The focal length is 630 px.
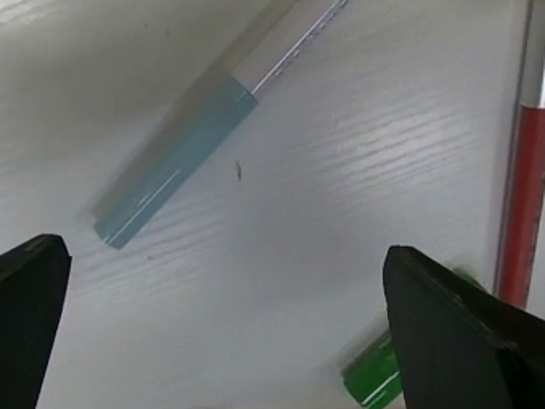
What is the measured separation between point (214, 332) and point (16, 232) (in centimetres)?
8.2

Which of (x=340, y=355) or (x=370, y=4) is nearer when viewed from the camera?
(x=370, y=4)

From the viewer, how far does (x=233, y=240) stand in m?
0.233

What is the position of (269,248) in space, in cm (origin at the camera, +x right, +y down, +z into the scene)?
(-0.1, 1.6, 23.8)

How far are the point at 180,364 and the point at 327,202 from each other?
84 millimetres

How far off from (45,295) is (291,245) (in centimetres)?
11.8

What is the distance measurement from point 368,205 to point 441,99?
0.156ft

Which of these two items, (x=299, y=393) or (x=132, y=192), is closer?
(x=132, y=192)

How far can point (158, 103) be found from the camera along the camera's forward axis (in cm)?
20.8

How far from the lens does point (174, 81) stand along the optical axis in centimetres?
20.6

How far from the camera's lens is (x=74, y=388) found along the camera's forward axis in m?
0.236

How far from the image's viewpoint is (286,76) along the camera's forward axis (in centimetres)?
21.6

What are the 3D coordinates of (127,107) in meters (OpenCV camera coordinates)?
(-0.048, -0.032, 0.205)

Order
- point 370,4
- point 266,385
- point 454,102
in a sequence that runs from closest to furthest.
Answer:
point 370,4
point 454,102
point 266,385

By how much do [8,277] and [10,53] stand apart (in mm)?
101

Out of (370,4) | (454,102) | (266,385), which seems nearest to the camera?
(370,4)

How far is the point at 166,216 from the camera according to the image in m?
0.222

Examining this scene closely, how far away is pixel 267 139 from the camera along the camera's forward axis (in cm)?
22.2

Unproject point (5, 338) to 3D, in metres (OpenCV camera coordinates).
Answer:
(-0.049, 0.025, 0.114)

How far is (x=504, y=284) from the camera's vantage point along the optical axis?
26.9 cm

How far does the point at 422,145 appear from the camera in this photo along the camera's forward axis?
0.788ft

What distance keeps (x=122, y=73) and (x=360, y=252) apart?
0.113 meters

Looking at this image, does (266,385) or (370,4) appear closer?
(370,4)
